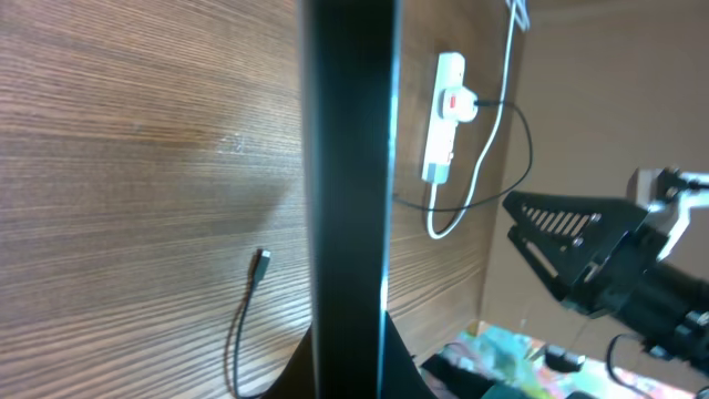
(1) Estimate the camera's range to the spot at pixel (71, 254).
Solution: 23.8 centimetres
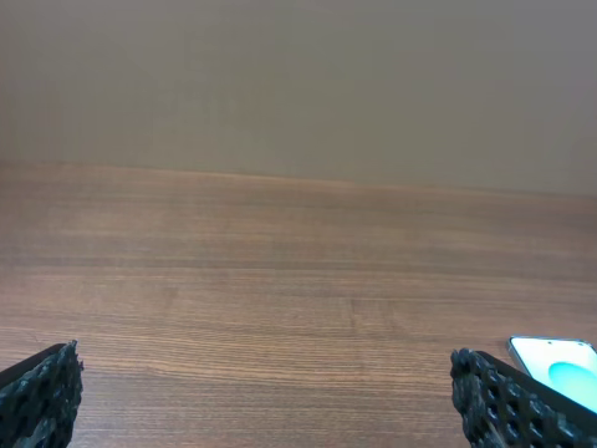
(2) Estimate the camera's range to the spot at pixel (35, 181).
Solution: 54.7 centimetres
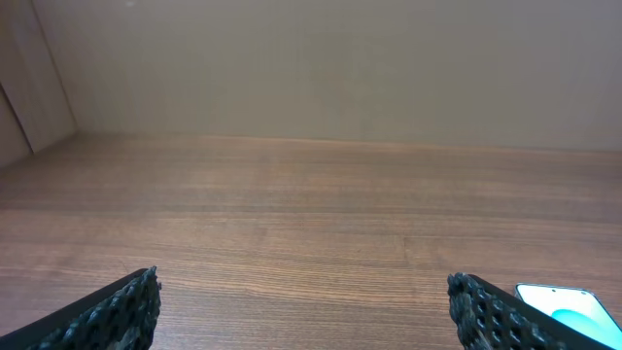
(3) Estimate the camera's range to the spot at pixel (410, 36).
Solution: 52.8 centimetres
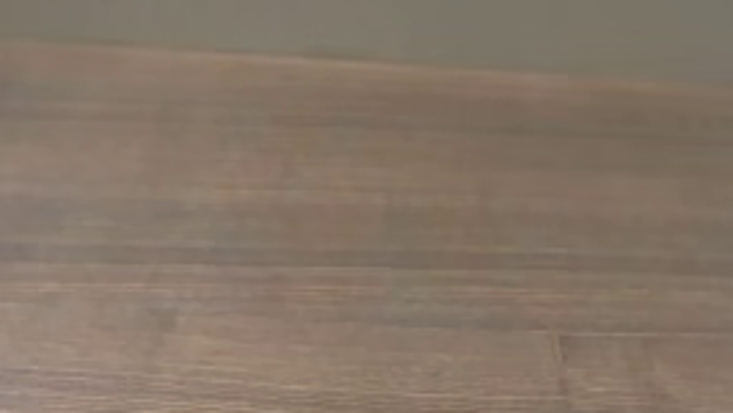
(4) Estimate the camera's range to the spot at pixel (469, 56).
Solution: 62.4 centimetres
